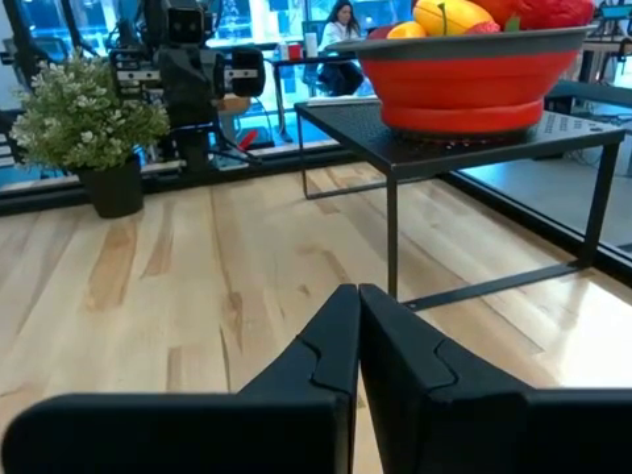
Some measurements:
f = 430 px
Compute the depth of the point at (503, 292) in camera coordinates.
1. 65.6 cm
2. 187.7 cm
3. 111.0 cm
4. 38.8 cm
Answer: 4
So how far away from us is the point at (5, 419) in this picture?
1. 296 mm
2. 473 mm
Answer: 1
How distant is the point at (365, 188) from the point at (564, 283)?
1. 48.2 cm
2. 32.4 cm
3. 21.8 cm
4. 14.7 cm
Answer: 2
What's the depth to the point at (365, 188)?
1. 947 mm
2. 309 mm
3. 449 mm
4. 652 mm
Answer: 4
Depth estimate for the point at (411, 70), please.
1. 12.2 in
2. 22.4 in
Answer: 1
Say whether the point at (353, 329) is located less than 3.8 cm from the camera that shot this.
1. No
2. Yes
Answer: 1
